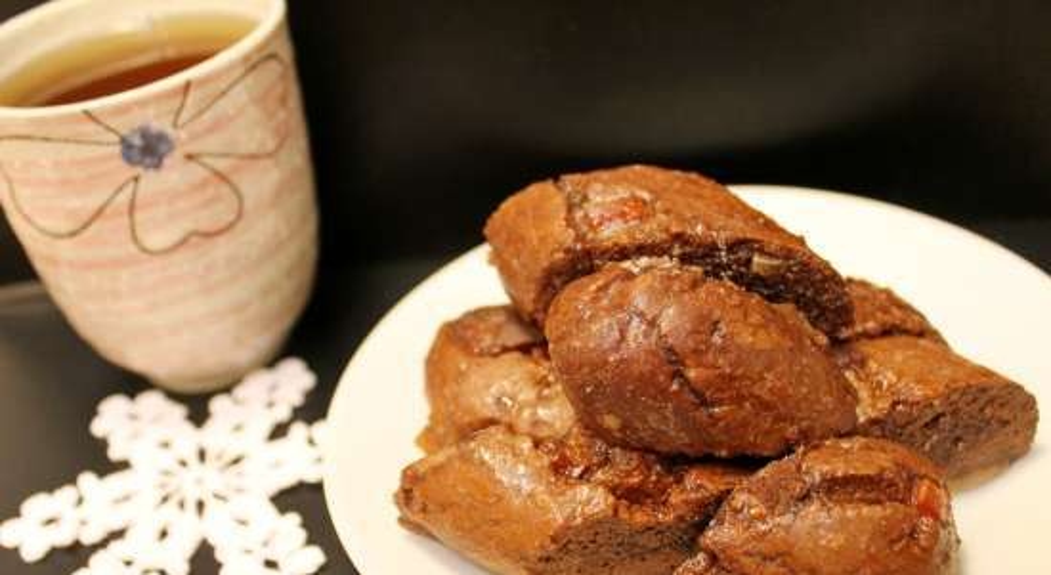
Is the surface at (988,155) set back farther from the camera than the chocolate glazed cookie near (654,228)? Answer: yes
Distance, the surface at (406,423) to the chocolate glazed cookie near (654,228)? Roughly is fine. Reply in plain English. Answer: The 3D distance between the surface at (406,423) and the chocolate glazed cookie near (654,228) comes to 8 centimeters.
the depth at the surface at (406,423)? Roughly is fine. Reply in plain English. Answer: From where the picture was taken, the surface at (406,423) is about 40 centimeters away.
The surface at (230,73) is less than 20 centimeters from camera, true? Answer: no
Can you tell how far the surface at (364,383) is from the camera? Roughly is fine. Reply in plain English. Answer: In camera coordinates, the surface at (364,383) has a depth of 41 centimeters.
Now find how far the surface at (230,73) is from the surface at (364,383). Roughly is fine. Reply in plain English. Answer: The surface at (364,383) and the surface at (230,73) sit about 8 centimeters from each other.
